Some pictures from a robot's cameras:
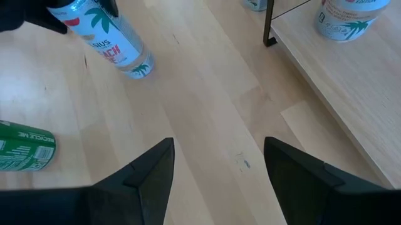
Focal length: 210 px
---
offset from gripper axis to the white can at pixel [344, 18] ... 13.5 cm to the right; 7.4 cm up
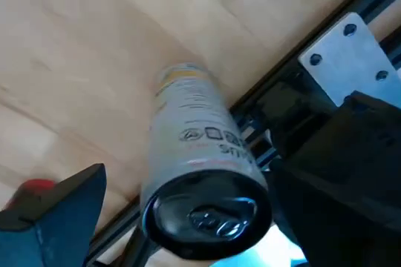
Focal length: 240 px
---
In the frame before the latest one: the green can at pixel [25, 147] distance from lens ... 27.4 cm
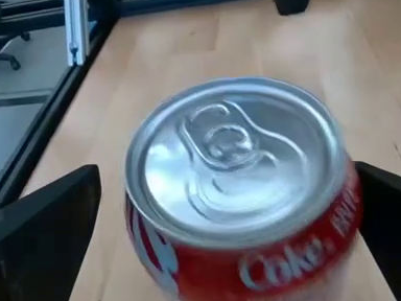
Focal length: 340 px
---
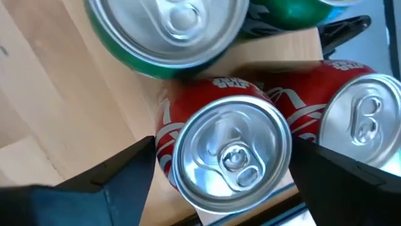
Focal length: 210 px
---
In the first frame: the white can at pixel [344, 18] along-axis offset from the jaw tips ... 13.1 cm
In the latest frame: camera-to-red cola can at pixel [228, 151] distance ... 8.6 cm
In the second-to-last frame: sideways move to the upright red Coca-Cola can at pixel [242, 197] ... 0.2 cm to the right
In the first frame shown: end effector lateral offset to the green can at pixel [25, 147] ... 24.7 cm to the left
